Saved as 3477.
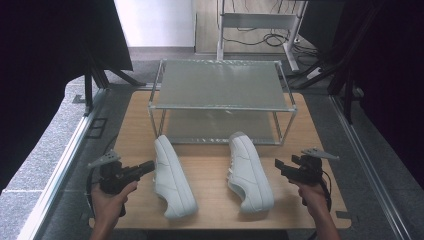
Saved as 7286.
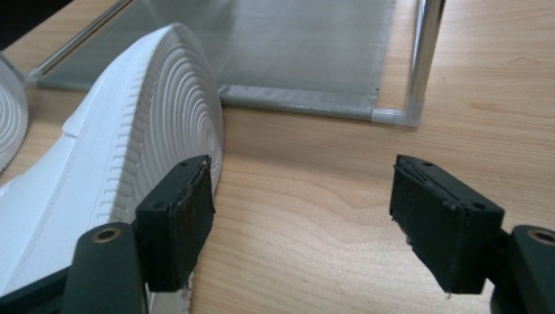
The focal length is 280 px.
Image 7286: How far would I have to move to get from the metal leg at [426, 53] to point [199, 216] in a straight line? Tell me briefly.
About 16.4 cm apart.

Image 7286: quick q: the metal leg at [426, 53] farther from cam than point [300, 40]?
no

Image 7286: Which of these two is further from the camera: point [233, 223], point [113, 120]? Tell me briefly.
point [233, 223]

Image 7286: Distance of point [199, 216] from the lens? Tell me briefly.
Roughly 8.6 cm.

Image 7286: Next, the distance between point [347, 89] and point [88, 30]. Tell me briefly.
Best guess: 42.8 cm.

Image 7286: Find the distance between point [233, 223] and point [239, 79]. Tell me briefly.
Around 15.7 cm, point to point.

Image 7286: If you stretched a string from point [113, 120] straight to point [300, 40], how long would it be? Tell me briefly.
Just about 23.8 cm.

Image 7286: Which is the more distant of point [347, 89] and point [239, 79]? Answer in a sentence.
Point [239, 79] is the farther one.

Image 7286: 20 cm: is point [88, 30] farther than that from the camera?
yes

